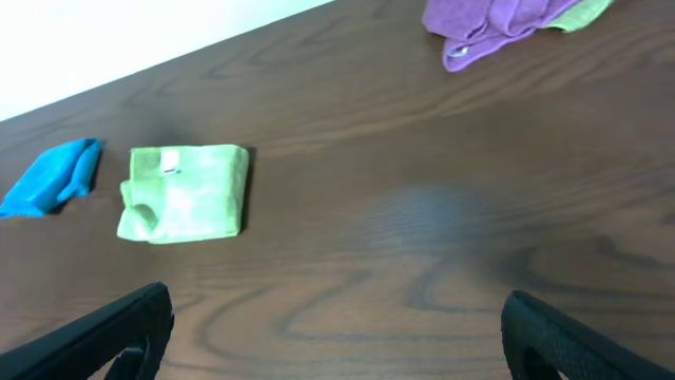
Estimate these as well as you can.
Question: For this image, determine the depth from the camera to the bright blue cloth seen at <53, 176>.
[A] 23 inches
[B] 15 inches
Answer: A

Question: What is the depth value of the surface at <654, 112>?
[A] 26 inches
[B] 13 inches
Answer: B

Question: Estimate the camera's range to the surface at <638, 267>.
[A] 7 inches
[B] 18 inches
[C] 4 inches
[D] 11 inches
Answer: D

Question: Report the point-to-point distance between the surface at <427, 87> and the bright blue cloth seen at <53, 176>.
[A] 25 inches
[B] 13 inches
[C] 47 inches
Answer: A

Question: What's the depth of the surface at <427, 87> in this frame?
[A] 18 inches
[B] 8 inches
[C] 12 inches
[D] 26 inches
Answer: A

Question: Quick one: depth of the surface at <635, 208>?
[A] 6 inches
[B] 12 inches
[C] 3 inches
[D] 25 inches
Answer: B

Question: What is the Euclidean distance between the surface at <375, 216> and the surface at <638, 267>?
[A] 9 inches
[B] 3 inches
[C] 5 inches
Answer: A

